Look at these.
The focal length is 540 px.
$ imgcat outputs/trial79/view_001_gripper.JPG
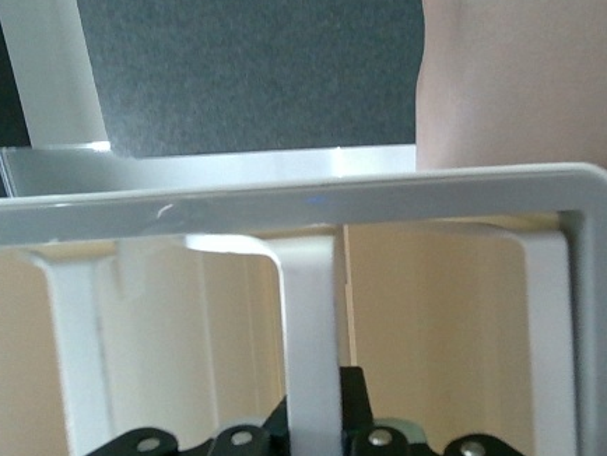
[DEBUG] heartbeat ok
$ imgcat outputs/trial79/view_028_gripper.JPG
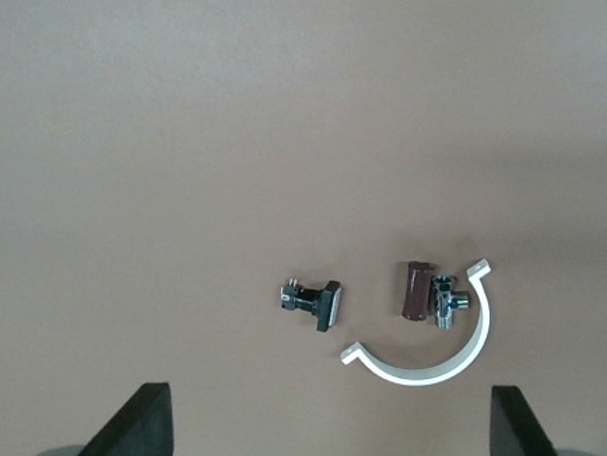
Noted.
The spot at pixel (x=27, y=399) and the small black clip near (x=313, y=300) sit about 0.383 m from each other.
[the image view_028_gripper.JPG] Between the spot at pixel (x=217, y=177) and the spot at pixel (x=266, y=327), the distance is 0.183 m.
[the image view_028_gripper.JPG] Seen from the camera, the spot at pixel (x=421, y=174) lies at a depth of 0.577 m.
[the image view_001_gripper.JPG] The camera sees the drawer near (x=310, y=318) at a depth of 0.129 m.
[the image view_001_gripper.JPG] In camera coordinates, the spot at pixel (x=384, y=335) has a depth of 0.202 m.
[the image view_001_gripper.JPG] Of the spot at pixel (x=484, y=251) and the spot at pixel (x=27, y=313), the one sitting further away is the spot at pixel (x=27, y=313).
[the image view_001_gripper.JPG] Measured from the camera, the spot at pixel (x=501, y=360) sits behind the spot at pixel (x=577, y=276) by 0.022 m.
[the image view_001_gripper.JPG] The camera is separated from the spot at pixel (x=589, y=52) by 0.169 m.
